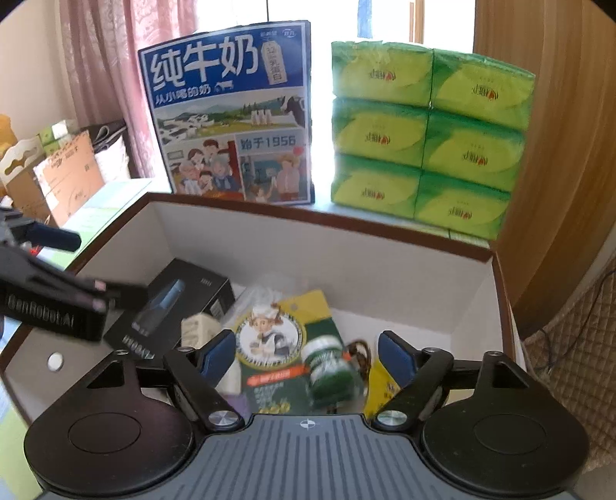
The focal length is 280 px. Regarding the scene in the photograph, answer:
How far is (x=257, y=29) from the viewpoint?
25.9cm

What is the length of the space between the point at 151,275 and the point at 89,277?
9.2cm

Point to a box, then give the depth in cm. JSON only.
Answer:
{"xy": [308, 246], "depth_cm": 25.2}

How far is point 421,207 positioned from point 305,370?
29.0 cm

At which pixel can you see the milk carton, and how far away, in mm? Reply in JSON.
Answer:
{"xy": [231, 115], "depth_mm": 341}

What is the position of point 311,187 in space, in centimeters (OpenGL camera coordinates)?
(0.7, 11.9, -43.0)

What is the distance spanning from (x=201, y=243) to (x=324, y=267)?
134 millimetres

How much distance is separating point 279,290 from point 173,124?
278 mm

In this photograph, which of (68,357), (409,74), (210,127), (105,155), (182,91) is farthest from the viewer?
(105,155)

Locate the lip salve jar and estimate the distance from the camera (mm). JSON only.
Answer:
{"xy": [329, 369], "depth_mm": 196}

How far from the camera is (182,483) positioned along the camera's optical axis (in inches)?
1.42

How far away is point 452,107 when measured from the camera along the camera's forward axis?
28.4cm

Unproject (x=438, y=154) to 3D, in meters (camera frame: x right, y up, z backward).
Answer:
(0.172, 0.146, -0.330)

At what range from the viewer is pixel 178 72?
0.940ft

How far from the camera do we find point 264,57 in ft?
0.942

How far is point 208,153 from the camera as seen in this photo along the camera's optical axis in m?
0.377

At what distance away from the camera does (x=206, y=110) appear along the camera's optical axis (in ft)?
1.085

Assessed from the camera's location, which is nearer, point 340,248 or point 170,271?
point 340,248

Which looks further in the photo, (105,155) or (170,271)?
(105,155)

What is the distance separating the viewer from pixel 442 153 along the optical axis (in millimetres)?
327

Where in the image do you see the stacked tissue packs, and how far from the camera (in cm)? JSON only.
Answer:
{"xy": [427, 142], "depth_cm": 32.8}
